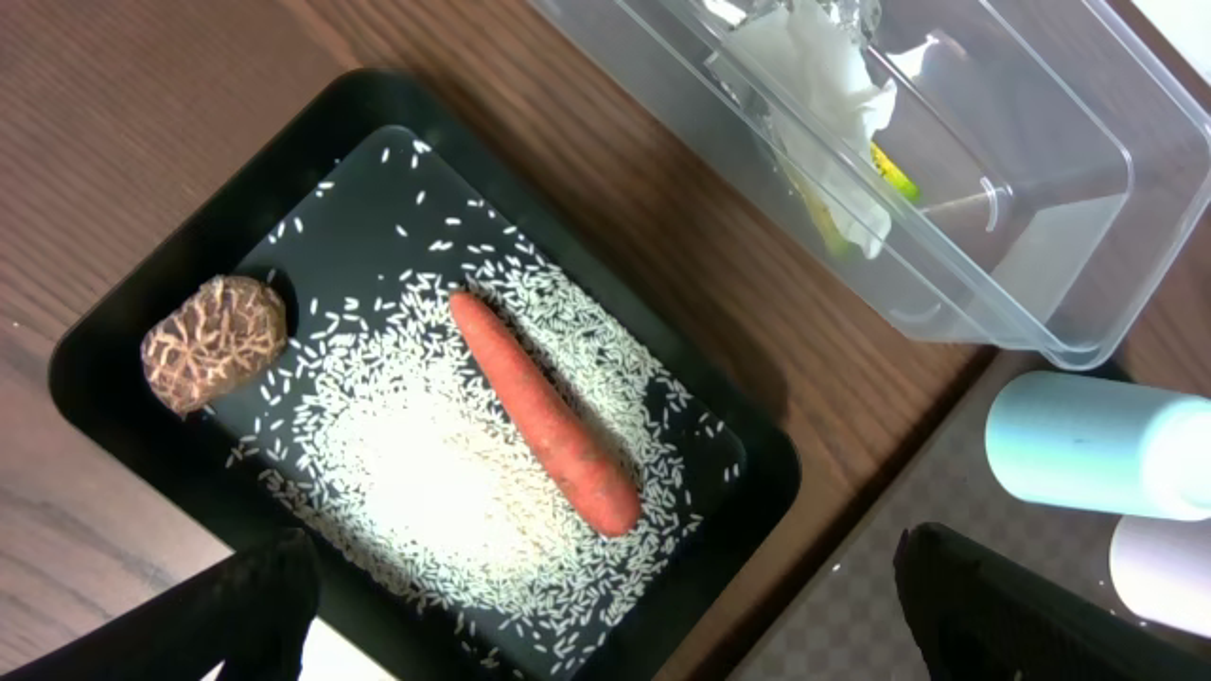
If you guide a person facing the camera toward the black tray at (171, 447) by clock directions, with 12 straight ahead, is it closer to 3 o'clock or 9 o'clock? 3 o'clock
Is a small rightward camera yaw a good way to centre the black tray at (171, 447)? no
